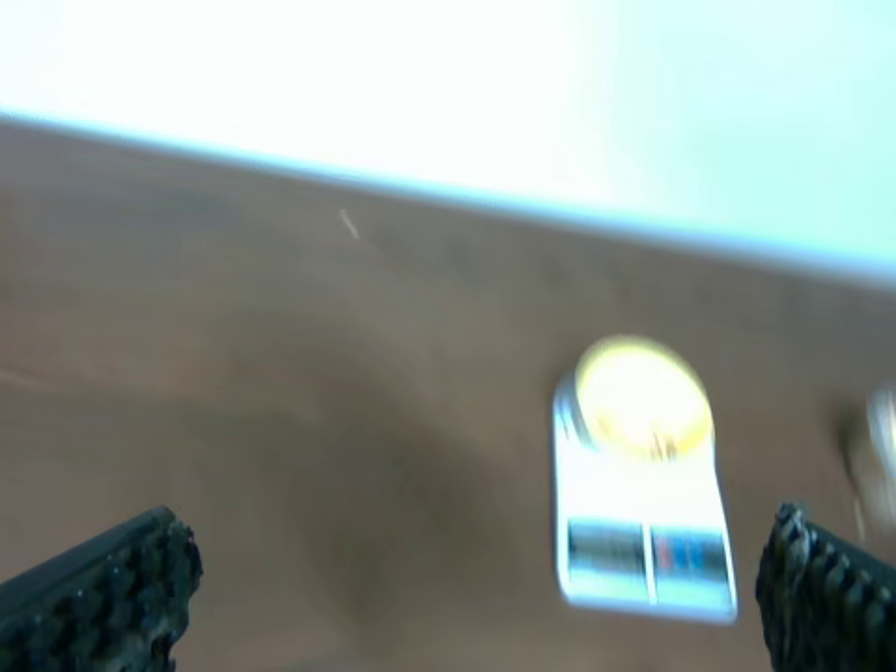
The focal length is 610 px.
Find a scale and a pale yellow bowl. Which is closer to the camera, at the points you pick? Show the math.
Scale: at (643, 557), depth ≈ 50.1 cm
Pale yellow bowl: at (639, 391), depth ≈ 56.0 cm
Comparison: 50.1 < 56.0
Closer: scale
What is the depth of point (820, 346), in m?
0.76
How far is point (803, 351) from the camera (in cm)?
74.2
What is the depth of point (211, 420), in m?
0.52
